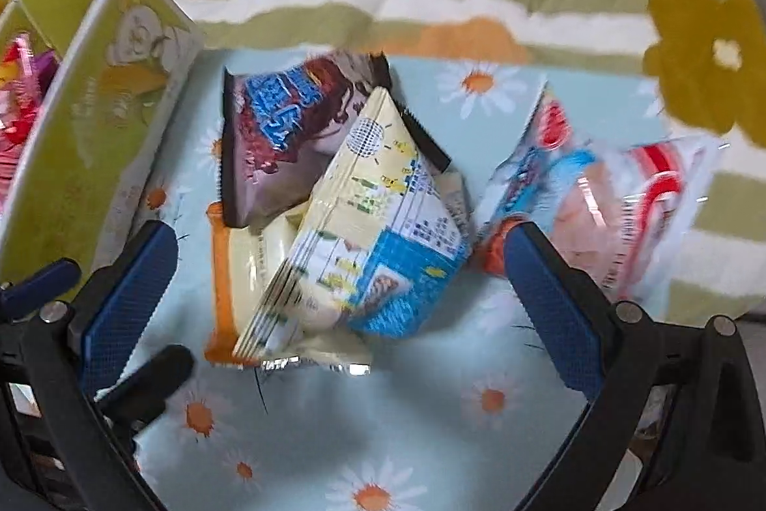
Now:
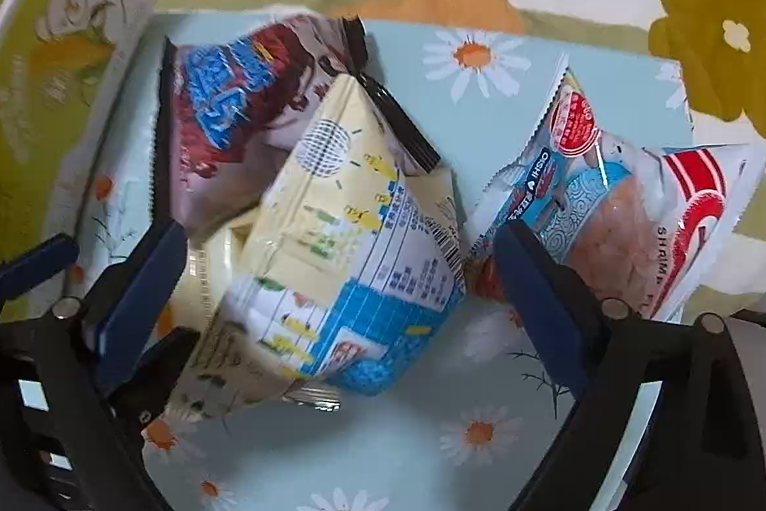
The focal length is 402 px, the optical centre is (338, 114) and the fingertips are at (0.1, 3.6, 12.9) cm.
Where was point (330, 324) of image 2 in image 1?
[371, 262]
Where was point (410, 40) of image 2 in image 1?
[425, 71]
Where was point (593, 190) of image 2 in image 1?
[567, 173]
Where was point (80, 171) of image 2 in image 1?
[136, 182]
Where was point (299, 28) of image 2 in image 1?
[339, 60]
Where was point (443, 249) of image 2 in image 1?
[453, 218]
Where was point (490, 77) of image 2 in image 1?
[492, 99]
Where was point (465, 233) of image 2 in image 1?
[472, 220]
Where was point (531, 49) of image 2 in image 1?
[527, 74]
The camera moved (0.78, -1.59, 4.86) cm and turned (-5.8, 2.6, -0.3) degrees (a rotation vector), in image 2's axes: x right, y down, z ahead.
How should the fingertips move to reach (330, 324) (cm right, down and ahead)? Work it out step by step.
Same point in image 1: (371, 262)
Lens distortion: too large to triangulate
Depth by eye ≈ 9.6 cm
Right of the camera ≈ -0.2 cm
Down from the camera ≈ 5.6 cm
Offset = (right, down, depth) - fingertips = (-0.2, 5.6, 9.6) - (0.1, 3.6, 12.9) = (-0.3, 2.0, -3.3) cm
Between the fingers? maybe
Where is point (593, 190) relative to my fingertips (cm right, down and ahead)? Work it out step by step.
Same point in image 1: (567, 173)
Lens distortion: noticeable, but triangulation still works here
With the camera's turn undone = (567, 173) rotated by (5.8, -2.6, 0.3) degrees = (541, 132)
Disparity in y = 132 - 190 = -58 px
Pixels from centre = 132 - 114 = 18 px
Depth = (focal length × move down - pixels from centre × move ahead) / disparity = (402 × (-1.59) - 18 × 4.86) / (-58) = (-639.18 - 87.48) / (-58) = -726.66 / (-58) = 12.5 cm
Right of the camera ≈ 9.4 cm
Down from the camera ≈ 2.8 cm
Offset = (right, down, depth) - fingertips = (9.4, 2.8, 12.5) - (0.1, 3.6, 12.9) = (9.3, -0.8, -0.4) cm
Between the fingers? no
